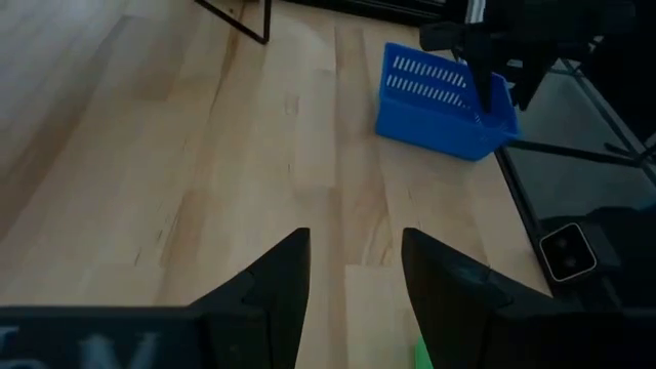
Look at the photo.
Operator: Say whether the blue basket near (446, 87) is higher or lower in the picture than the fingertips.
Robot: higher
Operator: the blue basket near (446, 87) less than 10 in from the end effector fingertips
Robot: nope
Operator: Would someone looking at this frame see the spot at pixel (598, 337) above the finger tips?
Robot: nope
